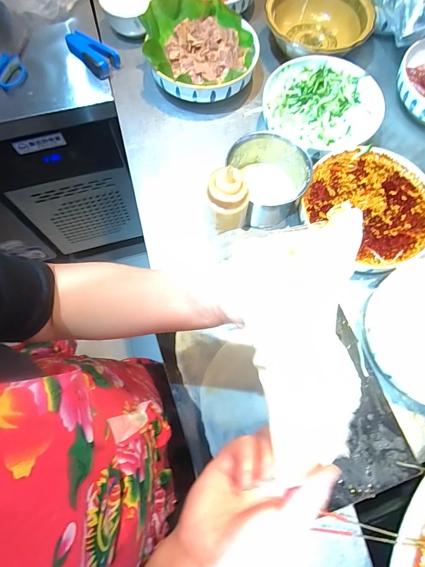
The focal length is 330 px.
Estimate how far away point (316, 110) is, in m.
0.632
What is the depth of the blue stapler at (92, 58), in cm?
70.4
